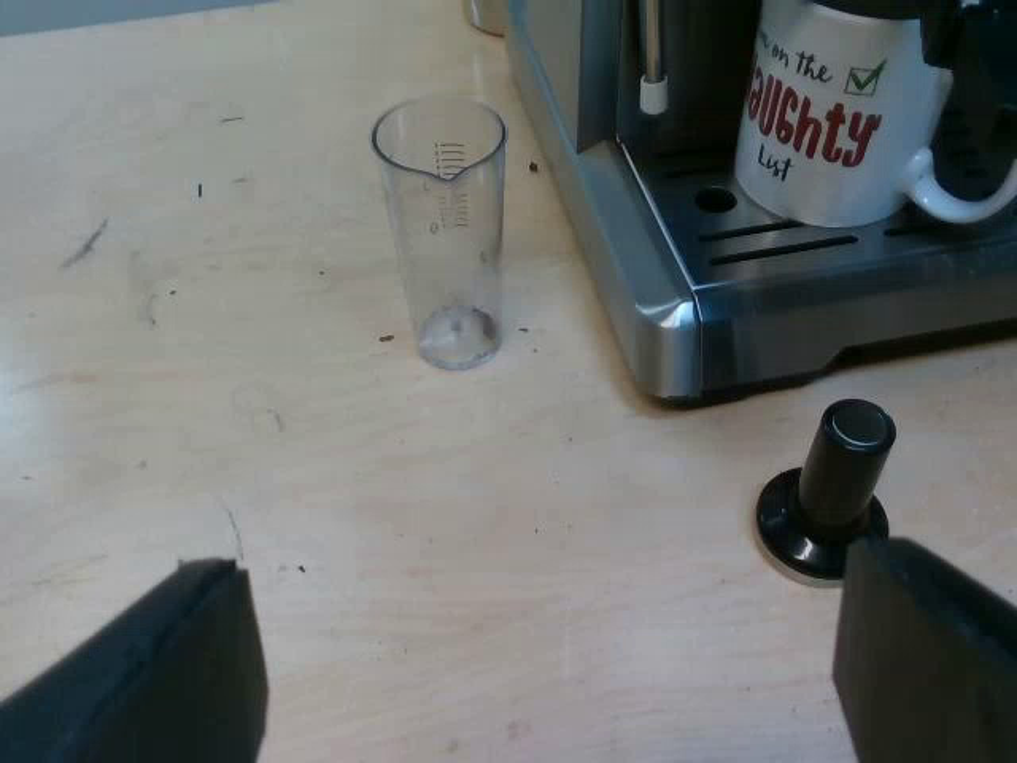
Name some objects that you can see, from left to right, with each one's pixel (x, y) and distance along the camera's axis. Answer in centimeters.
clear plastic measuring cup: [440, 159], 39.5 cm
silver espresso machine: [634, 107], 44.9 cm
black coffee tamper: [808, 517], 36.3 cm
white mug: [841, 113], 37.3 cm

